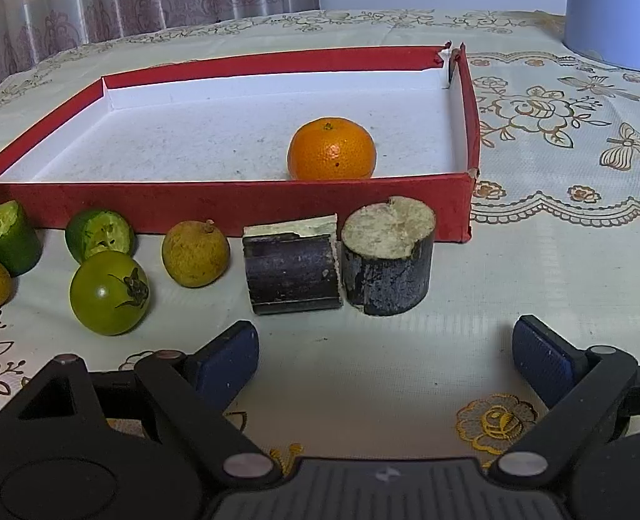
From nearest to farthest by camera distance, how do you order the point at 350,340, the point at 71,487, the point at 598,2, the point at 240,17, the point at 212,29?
the point at 71,487 → the point at 350,340 → the point at 598,2 → the point at 212,29 → the point at 240,17

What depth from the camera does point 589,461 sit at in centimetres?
5.2

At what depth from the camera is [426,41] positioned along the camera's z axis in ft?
1.462

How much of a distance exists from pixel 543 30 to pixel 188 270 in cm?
50.9

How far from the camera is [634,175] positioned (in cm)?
21.9

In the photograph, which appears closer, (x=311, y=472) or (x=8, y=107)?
(x=311, y=472)

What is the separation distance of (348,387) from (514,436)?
5.6 cm

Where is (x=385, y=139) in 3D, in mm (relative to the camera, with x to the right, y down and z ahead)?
(40, -74, 279)

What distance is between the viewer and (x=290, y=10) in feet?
4.243

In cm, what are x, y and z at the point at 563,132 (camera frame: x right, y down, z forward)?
(15.8, -8.2, 26.7)

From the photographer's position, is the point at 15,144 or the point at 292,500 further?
the point at 15,144

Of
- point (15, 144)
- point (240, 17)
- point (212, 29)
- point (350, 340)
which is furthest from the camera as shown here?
point (240, 17)

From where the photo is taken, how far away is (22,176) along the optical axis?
0.296 metres

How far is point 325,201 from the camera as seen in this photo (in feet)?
0.630

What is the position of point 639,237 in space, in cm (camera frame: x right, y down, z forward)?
(14.8, -0.8, 18.2)

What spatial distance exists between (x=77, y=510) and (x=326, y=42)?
51.2cm

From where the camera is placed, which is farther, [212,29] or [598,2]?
[212,29]

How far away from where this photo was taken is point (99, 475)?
0.055 metres

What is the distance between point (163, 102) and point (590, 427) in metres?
0.397

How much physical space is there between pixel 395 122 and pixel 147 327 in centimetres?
20.3

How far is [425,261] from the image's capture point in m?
0.164

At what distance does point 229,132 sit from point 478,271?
0.203m

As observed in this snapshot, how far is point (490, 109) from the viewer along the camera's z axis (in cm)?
29.9
